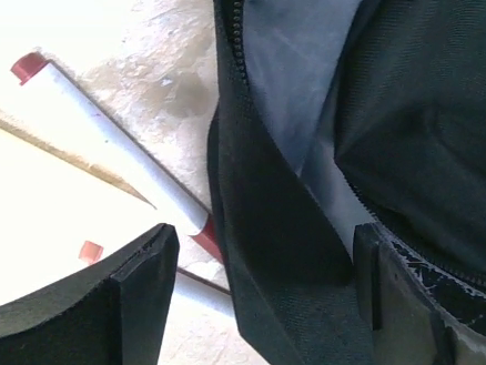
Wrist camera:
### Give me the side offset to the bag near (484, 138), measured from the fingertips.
8.5 centimetres to the right.

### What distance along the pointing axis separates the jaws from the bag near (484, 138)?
About 5.5 centimetres.

